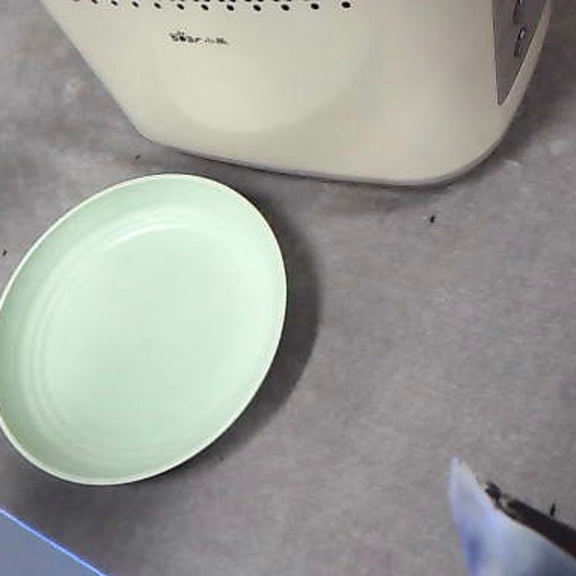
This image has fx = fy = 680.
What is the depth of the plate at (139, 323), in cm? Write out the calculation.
Real span ≈ 19.9 cm
Opposite edges: (36, 464), (239, 193)
Apparent span = √((239 - 36)² + (464 - 193)²) = 339 px
Depth = focal length · real span / apparent span = 680 · 19.9 / 339 = 39.9 cm
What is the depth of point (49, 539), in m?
0.40
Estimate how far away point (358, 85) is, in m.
0.31
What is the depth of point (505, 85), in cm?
33.5
